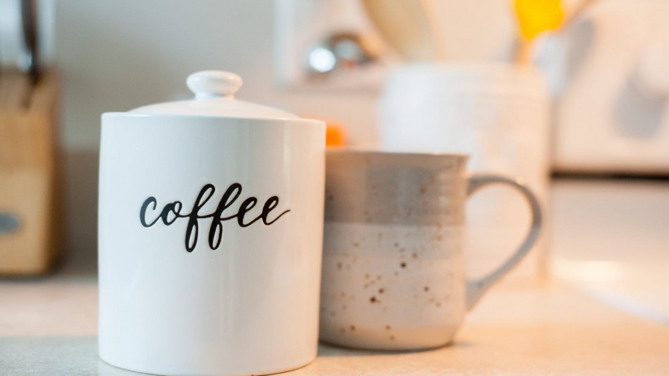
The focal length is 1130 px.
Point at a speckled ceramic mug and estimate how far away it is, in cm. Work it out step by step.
Position in the image: (402, 248)
Edges: (374, 346), (428, 154)
Span in pixels = √((428 − 374)² + (346 − 154)²) = 199 px
Physical span ≈ 10.0 cm
Depth = focal length × physical span ÷ span in pixels = 1130 × 10.0 ÷ 199 = 56.8 cm
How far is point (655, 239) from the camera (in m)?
0.866
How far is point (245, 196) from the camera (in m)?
0.506
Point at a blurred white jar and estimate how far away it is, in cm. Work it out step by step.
Position in the image: (480, 133)
Edges: (432, 63), (546, 267)
Span in pixels = √((546 − 432)² + (267 − 63)²) = 234 px
Physical span ≈ 16.3 cm
Depth = focal length × physical span ÷ span in pixels = 1130 × 16.3 ÷ 234 = 78.7 cm
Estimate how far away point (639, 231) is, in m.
0.867
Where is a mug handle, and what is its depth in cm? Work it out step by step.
Position in the image: (522, 250)
Edges: (471, 308), (515, 179)
Span in pixels = √((515 − 471)² + (308 − 179)²) = 136 px
Physical span ≈ 7.2 cm
Depth = focal length × physical span ÷ span in pixels = 1130 × 7.2 ÷ 136 = 59.8 cm
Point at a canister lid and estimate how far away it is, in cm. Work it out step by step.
Position in the image: (215, 100)
Edges: (131, 110), (298, 117)
Span in pixels = √((298 − 131)² + (117 − 110)²) = 167 px
Physical span ≈ 7.7 cm
Depth = focal length × physical span ÷ span in pixels = 1130 × 7.7 ÷ 167 = 52.1 cm
